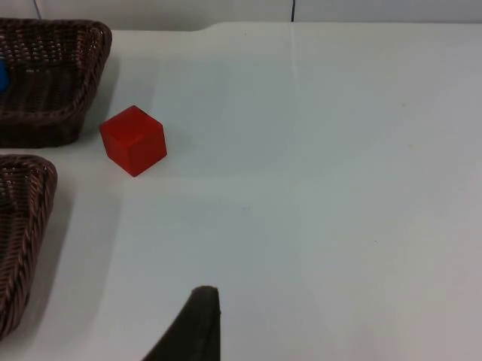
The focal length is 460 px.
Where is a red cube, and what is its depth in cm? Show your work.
Location: (132, 135)
Endpoints: (117, 115), (151, 164)
Apparent size = sqrt((151 - 117)^2 + (164 - 115)^2) = 60 px
Physical size: about 6.5 cm
Depth = focal length * physical size / apparent size = 460 * 6.5 / 60 = 49.8 cm
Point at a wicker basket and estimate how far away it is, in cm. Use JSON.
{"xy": [56, 58], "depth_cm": 61.3}
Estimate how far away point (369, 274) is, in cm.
43.7
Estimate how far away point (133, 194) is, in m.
0.499
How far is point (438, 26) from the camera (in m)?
0.721
